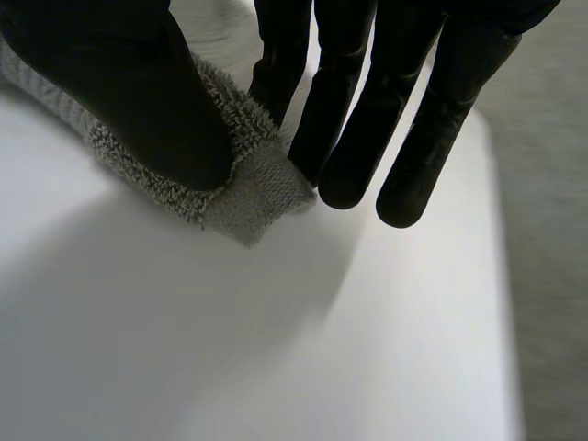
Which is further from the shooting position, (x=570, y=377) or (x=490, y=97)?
(x=570, y=377)

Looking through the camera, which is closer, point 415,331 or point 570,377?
point 415,331

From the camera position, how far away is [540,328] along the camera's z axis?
77.5 cm

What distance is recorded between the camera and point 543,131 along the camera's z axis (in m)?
0.581

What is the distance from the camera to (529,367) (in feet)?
2.764

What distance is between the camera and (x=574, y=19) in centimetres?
49.7

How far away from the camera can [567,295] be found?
0.712 m

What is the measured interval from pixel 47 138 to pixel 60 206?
2.8cm

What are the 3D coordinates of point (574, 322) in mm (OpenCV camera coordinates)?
(583, 215, 736)

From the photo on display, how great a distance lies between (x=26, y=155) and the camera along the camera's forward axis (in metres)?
0.125

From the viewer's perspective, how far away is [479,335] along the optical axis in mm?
217

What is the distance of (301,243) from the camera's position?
0.178m

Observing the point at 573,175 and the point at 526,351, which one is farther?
the point at 526,351

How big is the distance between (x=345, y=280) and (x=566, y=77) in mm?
573

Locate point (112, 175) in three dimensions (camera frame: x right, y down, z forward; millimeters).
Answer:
(-67, -16, 136)

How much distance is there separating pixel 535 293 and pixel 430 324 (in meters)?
0.695

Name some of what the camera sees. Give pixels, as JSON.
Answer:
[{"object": "long grey terry towel", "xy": [249, 197]}]

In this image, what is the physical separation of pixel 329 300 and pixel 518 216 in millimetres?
646
